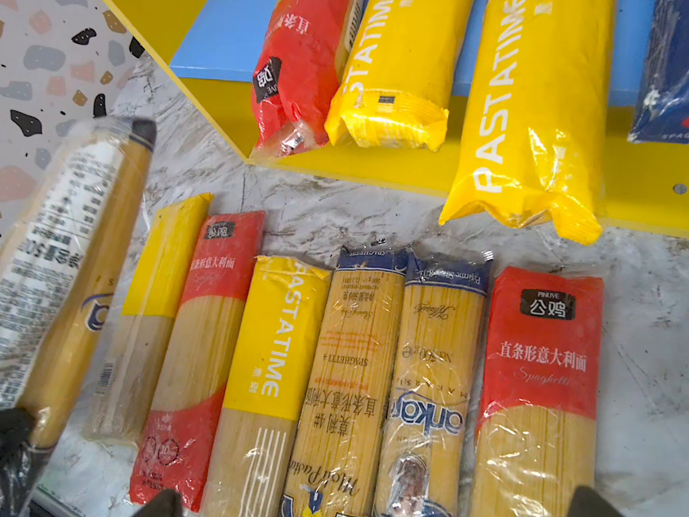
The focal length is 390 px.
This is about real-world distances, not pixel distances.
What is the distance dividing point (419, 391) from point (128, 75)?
79.5 centimetres

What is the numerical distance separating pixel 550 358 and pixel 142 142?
1.020 ft

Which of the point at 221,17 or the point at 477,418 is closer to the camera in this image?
the point at 477,418

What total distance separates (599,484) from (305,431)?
0.758 ft

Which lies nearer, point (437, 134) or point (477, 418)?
point (437, 134)

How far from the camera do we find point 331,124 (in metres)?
0.265

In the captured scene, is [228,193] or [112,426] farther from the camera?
[228,193]

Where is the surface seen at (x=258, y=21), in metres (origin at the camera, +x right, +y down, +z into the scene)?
(-0.078, -0.204, 0.385)

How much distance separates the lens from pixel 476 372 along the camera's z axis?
31.6cm

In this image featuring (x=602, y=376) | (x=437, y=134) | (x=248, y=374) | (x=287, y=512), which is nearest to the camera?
(x=437, y=134)

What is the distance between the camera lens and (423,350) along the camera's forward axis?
319 mm

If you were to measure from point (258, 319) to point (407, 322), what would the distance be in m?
0.151

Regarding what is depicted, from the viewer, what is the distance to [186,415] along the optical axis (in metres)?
0.375

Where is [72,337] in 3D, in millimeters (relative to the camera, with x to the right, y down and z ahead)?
(-164, 46, 249)

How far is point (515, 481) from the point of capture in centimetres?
25.8

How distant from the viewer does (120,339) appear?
45.1 cm

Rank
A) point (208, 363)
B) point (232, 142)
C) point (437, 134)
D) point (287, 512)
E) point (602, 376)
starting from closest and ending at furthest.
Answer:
point (437, 134), point (602, 376), point (287, 512), point (208, 363), point (232, 142)

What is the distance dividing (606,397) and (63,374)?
0.375 m

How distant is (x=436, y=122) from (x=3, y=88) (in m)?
0.713

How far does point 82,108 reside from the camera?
738 mm

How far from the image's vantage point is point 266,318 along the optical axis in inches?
15.37

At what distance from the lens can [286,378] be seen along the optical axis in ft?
1.180

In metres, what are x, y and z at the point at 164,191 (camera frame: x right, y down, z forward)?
(-0.245, -0.084, 0.569)
